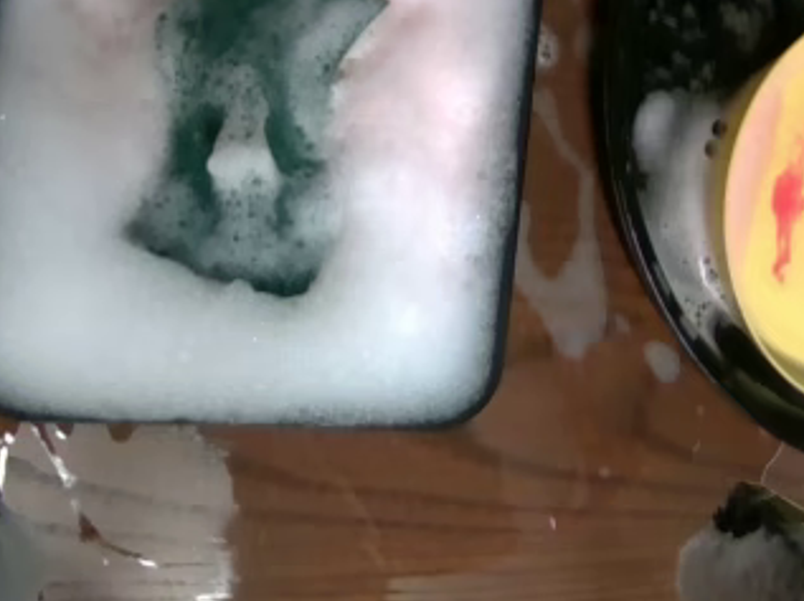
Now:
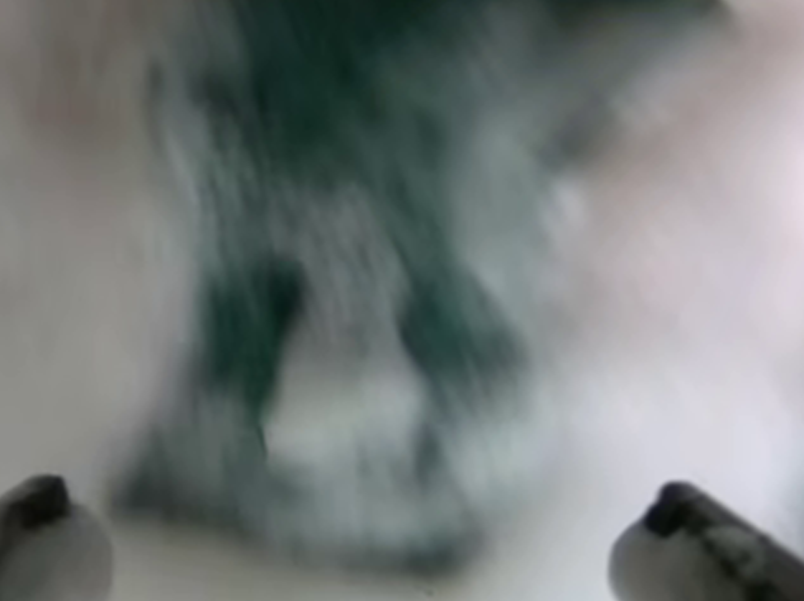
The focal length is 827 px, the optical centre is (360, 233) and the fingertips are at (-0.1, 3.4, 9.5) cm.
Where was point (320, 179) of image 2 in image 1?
[231, 62]
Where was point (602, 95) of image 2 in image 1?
[346, 39]
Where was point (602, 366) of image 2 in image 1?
[363, 174]
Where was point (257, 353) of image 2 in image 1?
[197, 158]
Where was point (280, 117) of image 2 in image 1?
[214, 36]
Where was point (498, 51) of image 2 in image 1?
[302, 13]
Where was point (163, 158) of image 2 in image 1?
[161, 57]
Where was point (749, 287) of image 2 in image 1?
[425, 136]
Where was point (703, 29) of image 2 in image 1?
[383, 11]
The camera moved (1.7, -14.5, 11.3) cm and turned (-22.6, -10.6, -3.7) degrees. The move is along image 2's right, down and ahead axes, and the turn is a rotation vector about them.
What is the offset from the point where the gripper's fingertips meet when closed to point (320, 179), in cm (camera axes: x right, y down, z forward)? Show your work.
Same point in image 1: (231, 62)
Lens distortion: small
With the camera's turn undone = (231, 62) rotated by (22.6, 10.6, 3.7) degrees = (403, -331)
Disparity in y = -331 - 179 = -510 px
Pixels from centre = -331 - 233 = -564 px
Depth = (focal length * move down - pixels from centre * move ahead) / disparity = (827 * (-14.5) - (-564) * 11.3) / (-510) = (-11991.5 - (-6373.2)) / (-510) = -5618.3 / (-510) = 11.0 cm
Right of the camera = (x - centre x) * depth / focal length = (320 - 360) * 11.0 / 827 = -0.5 cm
Down from the camera = (y - centre y) * depth / focal length = (179 - 233) * 11.0 / 827 = -0.7 cm
Offset = (right, down, depth) - fingertips = (-0.5, -0.7, 11.0) - (-0.1, 3.4, 9.5) = (-0.4, -4.1, 1.5) cm
Would the fingertips close on that exact spot? no
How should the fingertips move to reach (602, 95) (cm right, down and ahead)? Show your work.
Same point in image 1: (346, 39)
Lens distortion: small
With the camera's turn undone = (346, 39) rotated by (22.6, 10.6, 3.7) degrees = (543, -367)
Disparity in y = -367 - 95 = -462 px
Pixels from centre = -367 - 233 = -600 px
Depth = (focal length * move down - pixels from centre * move ahead) / disparity = (827 * (-14.5) - (-600) * 11.3) / (-462) = (-11991.5 - (-6780)) / (-462) = -5211.5 / (-462) = 11.3 cm
Right of the camera = (x - centre x) * depth / focal length = (602 - 360) * 11.3 / 827 = 3.3 cm
Down from the camera = (y - centre y) * depth / focal length = (95 - 233) * 11.3 / 827 = -1.9 cm
Offset = (right, down, depth) - fingertips = (3.3, -1.9, 11.3) - (-0.1, 3.4, 9.5) = (3.4, -5.3, 1.8) cm
Would the fingertips close on that exact spot? no
